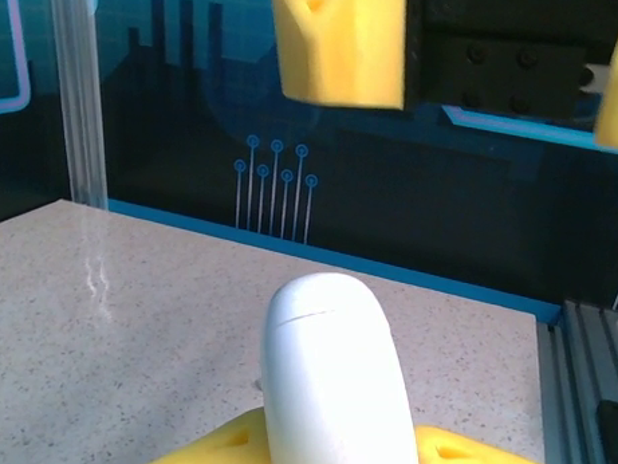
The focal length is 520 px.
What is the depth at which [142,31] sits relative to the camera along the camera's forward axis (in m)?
0.750

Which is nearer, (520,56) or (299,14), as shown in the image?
(299,14)

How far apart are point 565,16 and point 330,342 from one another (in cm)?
13.5

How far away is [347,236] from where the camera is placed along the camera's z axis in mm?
742

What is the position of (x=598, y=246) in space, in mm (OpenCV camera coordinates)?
(359, 17, 620)

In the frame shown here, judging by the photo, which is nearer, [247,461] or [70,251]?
[247,461]

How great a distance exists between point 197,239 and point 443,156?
34.8 cm

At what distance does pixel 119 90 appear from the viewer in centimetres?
79.5

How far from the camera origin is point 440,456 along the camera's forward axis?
0.075 m

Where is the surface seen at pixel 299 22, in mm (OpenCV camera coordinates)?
(-2, -45, 115)

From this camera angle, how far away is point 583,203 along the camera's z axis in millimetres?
611

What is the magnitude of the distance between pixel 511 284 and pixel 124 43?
633 mm

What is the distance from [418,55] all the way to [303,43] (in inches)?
2.82

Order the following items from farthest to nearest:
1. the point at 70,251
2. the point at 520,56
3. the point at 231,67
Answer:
the point at 231,67 > the point at 70,251 > the point at 520,56

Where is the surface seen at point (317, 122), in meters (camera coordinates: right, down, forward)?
(0.012, -0.144, 0.703)

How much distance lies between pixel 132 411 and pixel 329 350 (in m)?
0.403

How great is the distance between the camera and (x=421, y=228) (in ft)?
2.290

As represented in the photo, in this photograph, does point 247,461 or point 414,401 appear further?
point 414,401

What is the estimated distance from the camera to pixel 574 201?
24.21 inches

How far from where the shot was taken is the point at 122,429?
0.403 meters

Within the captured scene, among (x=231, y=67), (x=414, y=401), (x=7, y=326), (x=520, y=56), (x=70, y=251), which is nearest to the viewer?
(x=520, y=56)

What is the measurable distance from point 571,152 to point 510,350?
0.815ft

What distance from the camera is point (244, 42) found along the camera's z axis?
70.4 centimetres
